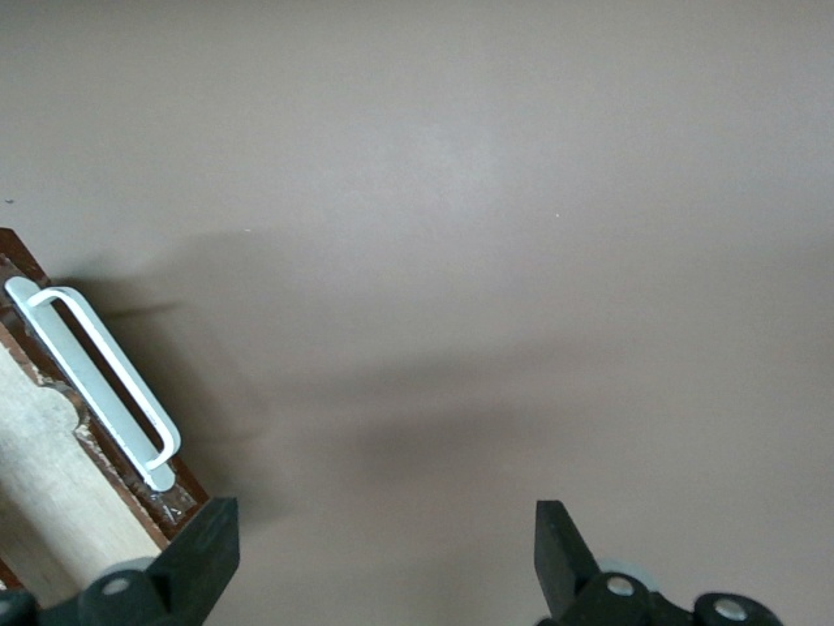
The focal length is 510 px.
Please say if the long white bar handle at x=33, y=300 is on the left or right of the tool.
Left
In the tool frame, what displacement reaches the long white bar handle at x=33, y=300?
Left: 28.5 cm, up: 3.0 cm and forward: 23.3 cm
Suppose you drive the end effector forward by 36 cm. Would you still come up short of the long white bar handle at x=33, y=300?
No
